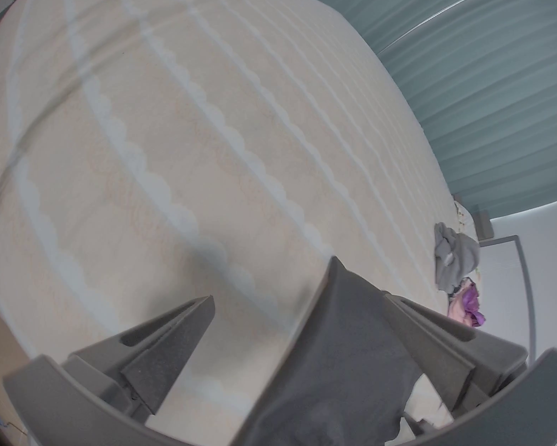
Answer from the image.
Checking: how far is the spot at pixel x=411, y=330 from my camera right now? The spot at pixel x=411, y=330 sits about 2.4 inches away.
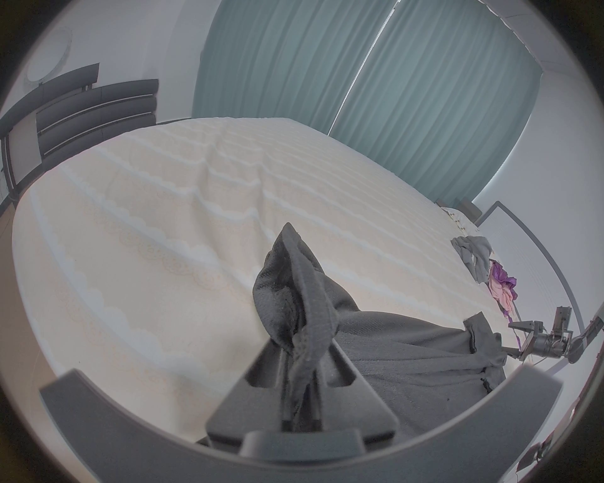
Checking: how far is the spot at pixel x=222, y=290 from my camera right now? The spot at pixel x=222, y=290 sits about 4.7 inches away.
